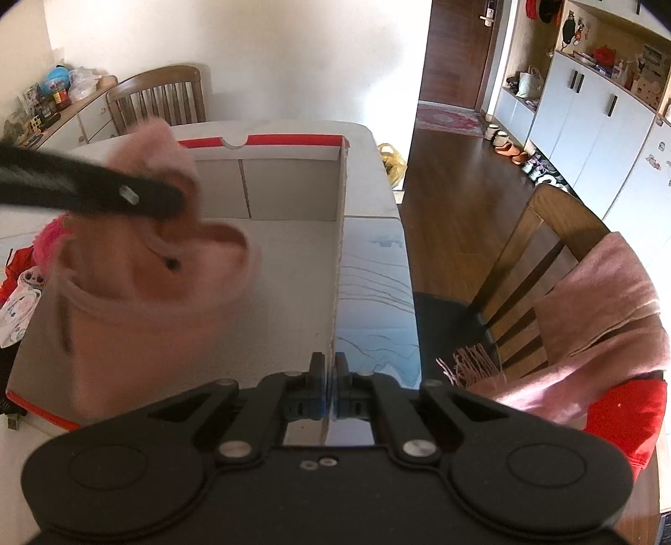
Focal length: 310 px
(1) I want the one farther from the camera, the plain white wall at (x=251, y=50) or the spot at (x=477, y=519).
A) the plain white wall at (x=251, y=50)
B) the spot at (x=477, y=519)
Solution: A
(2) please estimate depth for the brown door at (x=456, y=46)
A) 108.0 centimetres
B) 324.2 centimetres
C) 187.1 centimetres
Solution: C
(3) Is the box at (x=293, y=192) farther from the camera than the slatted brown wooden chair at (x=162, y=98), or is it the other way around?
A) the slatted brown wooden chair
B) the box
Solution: A
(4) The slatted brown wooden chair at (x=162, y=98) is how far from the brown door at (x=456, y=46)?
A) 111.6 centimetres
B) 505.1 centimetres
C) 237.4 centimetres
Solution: C
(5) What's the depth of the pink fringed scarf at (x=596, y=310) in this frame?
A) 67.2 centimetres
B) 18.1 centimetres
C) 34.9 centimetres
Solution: C
